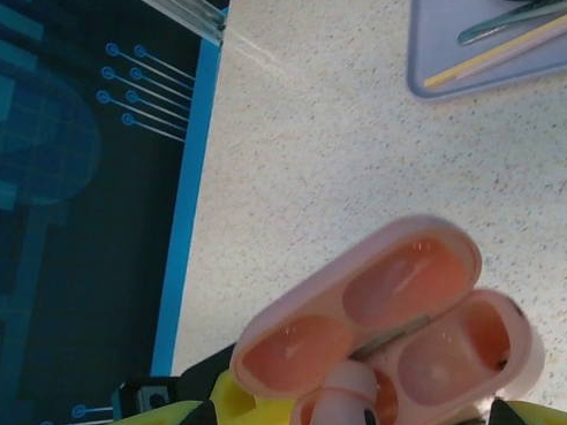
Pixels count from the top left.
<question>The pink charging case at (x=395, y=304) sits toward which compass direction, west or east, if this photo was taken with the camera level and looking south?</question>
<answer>West</answer>
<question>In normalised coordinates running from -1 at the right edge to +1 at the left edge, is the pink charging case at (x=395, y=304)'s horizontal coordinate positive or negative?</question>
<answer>Negative</answer>
